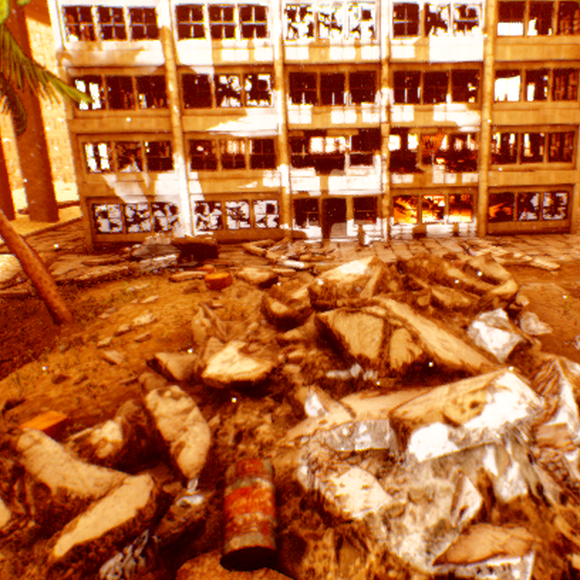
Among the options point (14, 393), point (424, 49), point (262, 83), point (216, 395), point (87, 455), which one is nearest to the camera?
point (87, 455)

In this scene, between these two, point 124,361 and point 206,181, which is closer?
point 124,361

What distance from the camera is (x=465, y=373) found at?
7.65m

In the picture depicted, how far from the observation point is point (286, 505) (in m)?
5.23

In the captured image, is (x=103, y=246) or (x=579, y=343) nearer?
(x=579, y=343)

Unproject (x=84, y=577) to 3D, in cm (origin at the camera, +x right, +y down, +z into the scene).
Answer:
(-165, 235, 434)

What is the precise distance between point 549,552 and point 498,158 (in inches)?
1252

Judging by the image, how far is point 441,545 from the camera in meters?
4.62

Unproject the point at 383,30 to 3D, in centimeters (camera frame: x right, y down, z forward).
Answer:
(434, -1209, 1962)

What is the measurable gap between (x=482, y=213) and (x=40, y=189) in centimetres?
2851

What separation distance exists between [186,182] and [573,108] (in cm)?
1959

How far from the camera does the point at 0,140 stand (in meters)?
32.3

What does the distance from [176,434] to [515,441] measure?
4.16 metres

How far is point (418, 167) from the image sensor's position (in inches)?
857

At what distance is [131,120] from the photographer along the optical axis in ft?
72.9

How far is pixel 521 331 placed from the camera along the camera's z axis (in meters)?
10.1

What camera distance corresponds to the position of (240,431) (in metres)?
6.62

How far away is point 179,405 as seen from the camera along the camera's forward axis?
6412 millimetres

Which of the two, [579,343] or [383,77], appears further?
[383,77]

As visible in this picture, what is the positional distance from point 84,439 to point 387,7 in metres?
21.1

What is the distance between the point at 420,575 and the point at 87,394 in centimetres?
591

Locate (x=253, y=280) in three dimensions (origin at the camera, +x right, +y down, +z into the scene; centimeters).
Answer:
(-102, -36, 1428)

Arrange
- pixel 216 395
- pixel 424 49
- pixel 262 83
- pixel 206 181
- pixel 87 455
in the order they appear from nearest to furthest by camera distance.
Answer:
pixel 87 455 < pixel 216 395 < pixel 424 49 < pixel 206 181 < pixel 262 83
